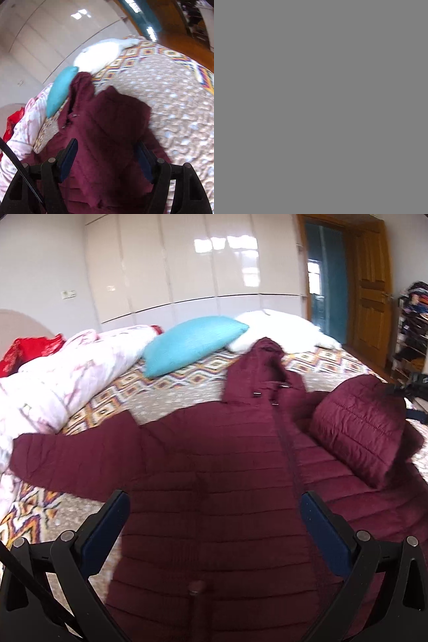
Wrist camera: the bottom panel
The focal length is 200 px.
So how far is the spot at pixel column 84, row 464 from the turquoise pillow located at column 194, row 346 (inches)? 21.2 inches
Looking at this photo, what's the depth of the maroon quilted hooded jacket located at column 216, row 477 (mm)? 298 millimetres
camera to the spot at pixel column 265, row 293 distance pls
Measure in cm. 161.4 centimetres
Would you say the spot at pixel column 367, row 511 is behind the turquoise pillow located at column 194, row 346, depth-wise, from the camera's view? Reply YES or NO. NO
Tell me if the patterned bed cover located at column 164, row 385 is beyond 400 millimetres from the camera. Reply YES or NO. YES
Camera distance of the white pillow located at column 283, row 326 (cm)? 70.1 centimetres
